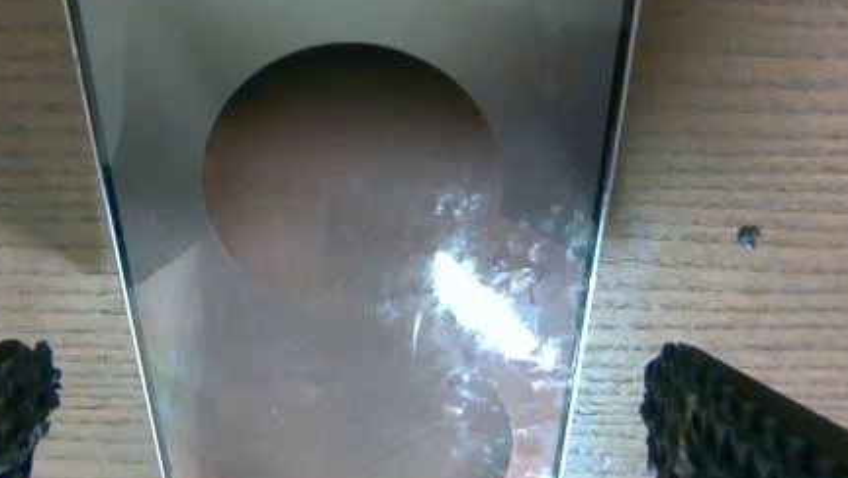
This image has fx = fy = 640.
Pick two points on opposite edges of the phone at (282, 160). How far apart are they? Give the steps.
Real size ~ 8.2 cm
Opposite edges: (98, 164), (613, 154)
Size in the image = sqrt((613 - 98)**2 + (164 - 154)**2) = 515 px
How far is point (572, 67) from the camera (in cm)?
9.5
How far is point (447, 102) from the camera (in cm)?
9.7
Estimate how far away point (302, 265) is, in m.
0.109
